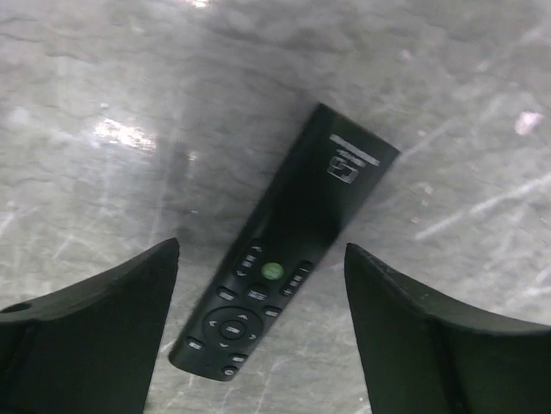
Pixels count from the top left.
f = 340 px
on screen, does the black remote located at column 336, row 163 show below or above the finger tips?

The black remote located at column 336, row 163 appears above the finger tips in the image.

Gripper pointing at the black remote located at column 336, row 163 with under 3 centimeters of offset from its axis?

no

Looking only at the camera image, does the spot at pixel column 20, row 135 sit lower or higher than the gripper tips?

In the camera image, the spot at pixel column 20, row 135 appears higher than the gripper tips.

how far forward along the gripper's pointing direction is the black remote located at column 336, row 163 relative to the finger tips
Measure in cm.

Around 1.6 centimeters to go.

